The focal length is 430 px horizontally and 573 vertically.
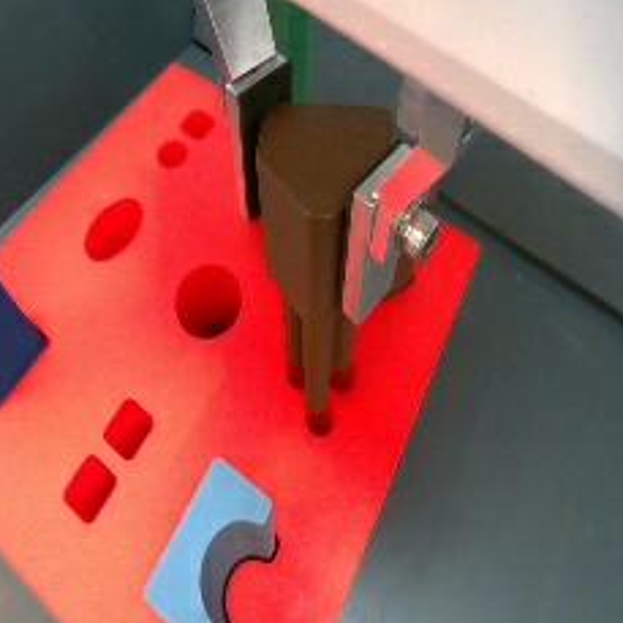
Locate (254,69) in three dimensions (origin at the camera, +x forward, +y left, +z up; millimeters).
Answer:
(130, 18, 55)

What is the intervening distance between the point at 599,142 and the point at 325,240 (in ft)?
0.218

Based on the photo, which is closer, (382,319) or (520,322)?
(382,319)

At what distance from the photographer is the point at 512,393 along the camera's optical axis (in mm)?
267

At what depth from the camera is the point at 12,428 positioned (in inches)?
7.45

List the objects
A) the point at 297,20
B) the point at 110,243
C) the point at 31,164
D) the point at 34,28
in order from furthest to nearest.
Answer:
the point at 31,164, the point at 34,28, the point at 110,243, the point at 297,20

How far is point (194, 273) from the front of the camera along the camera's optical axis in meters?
0.232

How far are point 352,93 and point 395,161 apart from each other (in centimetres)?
24.8

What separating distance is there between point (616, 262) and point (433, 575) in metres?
0.194

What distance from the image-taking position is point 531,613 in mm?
218

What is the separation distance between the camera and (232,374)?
207 millimetres

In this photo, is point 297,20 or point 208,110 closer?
point 297,20

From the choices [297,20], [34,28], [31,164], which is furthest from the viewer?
[31,164]

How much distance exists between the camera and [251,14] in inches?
4.86

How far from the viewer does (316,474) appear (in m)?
0.189

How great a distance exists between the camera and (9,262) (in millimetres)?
227

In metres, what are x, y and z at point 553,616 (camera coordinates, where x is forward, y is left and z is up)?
(0.218, -0.123, -0.117)

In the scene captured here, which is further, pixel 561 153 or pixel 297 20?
pixel 297 20

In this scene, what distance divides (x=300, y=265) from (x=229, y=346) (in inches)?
3.82

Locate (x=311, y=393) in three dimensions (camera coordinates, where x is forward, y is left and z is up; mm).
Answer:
(175, 0, -25)

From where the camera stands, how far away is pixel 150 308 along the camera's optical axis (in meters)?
0.219

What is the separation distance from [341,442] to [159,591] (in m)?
0.096

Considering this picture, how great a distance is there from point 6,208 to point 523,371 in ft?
1.205
